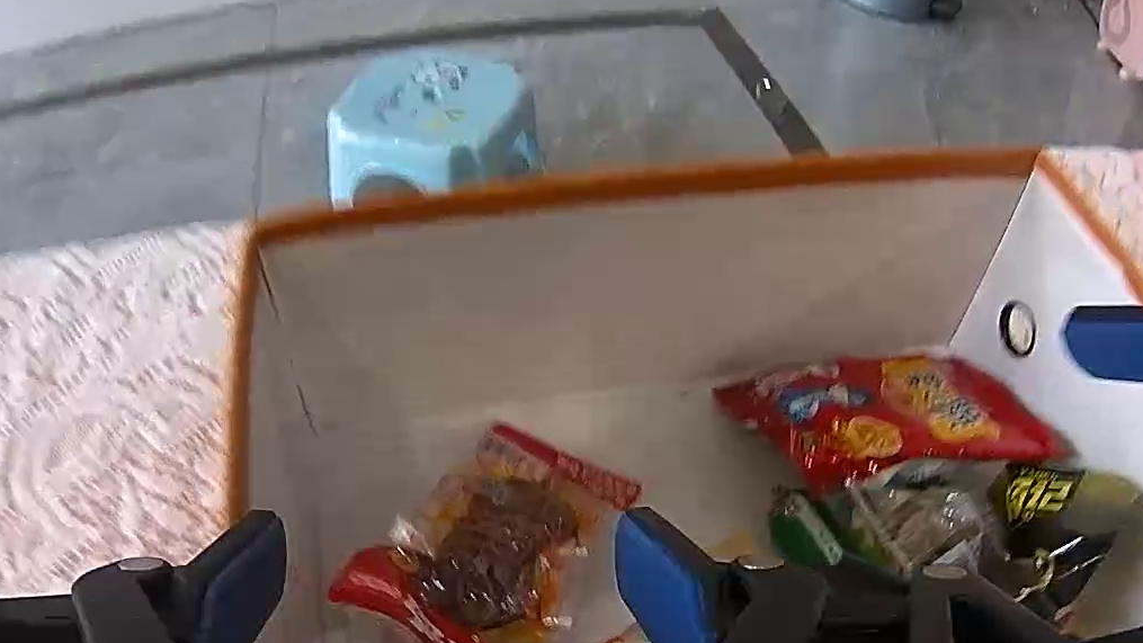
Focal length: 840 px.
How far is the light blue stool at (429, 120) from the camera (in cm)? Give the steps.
Actual size ≈ 24.4 cm
Edge pixels: (325, 135), (534, 107)
Size in the image = sqrt((534 - 325)^2 + (135 - 107)^2) = 211 px
Distance = focal length * actual size / size in the image = 840 * 24.4 / 211 = 97.1 cm
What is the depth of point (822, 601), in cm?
8.7
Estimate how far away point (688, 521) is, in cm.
29.2
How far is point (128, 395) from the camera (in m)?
0.350
